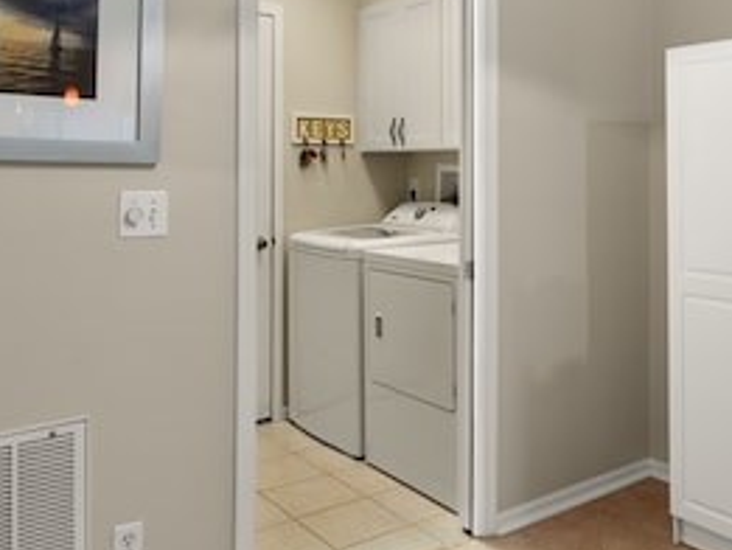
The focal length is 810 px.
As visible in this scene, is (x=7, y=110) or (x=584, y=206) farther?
(x=584, y=206)

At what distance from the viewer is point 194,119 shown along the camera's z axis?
2.19 metres

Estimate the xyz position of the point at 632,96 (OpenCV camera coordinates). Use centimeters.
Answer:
(113, -75, 322)

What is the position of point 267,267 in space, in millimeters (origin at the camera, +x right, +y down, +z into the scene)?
(-477, -55, 4246)

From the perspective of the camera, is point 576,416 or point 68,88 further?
point 576,416

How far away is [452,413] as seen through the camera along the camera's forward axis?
10.2 ft

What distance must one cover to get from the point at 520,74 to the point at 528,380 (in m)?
1.13

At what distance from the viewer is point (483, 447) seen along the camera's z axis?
292cm

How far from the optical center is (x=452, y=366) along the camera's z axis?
10.0 feet

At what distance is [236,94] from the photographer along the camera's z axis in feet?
7.38

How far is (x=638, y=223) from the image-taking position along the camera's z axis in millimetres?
3294

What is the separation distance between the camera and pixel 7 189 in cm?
198

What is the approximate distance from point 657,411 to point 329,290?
1.56 meters

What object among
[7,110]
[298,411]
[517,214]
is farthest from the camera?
[298,411]

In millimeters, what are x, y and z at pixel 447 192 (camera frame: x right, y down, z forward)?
(453, -454, 4282)

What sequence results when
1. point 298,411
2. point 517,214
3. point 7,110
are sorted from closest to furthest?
1. point 7,110
2. point 517,214
3. point 298,411

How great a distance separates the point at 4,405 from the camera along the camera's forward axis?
6.68 feet

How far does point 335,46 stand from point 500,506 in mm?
2596

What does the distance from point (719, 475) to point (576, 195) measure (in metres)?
1.12

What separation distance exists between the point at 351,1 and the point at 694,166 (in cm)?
249

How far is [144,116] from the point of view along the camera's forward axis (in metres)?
2.10

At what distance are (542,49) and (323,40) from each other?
5.73 ft
